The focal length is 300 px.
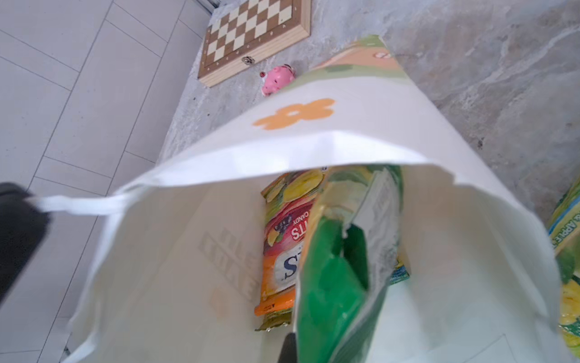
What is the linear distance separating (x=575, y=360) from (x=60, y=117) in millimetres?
764

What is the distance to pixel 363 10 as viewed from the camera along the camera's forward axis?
16.69 inches

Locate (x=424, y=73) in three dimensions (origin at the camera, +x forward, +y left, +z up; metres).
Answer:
(0.339, -0.154, 0.114)

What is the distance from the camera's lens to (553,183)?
0.24 metres

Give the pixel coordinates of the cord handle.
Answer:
[81,205]

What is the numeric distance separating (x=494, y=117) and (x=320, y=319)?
0.29 meters

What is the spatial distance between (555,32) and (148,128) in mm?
708

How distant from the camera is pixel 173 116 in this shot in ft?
2.41

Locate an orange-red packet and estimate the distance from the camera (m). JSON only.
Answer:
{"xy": [282, 255], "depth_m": 0.291}

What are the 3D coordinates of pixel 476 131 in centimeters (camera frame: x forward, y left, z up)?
(28.9, -18.3, 4.5)

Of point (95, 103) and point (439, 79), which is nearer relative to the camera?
point (439, 79)

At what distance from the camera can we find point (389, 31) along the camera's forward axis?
38.6cm

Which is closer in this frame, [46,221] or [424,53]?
[46,221]

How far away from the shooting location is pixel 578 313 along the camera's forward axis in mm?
192

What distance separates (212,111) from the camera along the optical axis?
1.915ft

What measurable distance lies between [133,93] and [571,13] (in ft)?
2.34

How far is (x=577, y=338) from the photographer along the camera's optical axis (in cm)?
19.2

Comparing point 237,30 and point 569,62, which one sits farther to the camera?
point 237,30

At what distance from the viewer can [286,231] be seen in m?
0.30

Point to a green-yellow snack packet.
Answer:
(334, 282)
